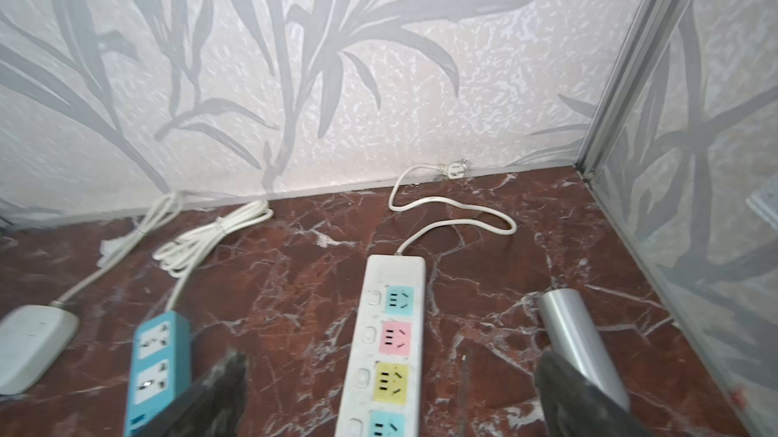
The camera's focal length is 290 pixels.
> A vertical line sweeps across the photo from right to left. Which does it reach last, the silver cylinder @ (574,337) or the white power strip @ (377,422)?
the white power strip
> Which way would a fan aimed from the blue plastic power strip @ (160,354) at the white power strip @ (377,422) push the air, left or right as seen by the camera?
right
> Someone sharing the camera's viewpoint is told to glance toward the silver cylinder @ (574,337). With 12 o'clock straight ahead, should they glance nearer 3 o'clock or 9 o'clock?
3 o'clock
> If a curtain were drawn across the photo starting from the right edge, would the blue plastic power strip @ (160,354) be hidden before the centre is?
no
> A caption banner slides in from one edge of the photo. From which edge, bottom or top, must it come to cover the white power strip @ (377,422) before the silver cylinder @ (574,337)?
bottom
